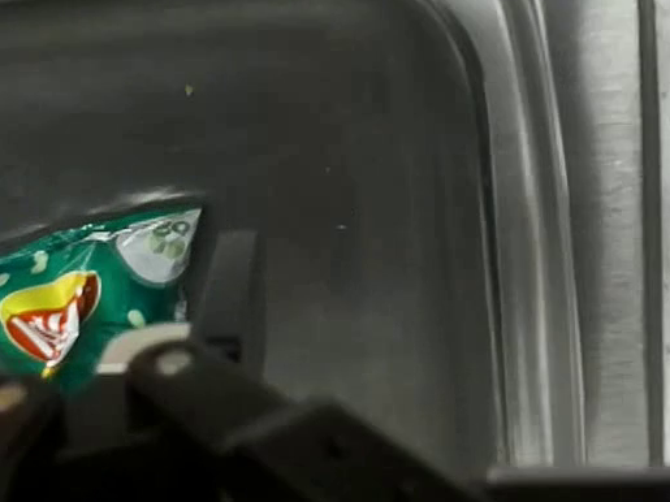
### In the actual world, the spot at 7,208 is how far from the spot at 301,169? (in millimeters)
135 millimeters

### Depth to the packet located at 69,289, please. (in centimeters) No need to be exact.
40 centimeters

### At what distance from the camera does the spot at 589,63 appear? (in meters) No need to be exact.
0.27 meters

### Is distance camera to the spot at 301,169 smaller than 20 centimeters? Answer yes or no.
no

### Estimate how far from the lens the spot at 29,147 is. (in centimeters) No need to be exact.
42 centimeters

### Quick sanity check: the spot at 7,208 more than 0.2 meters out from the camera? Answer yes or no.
yes

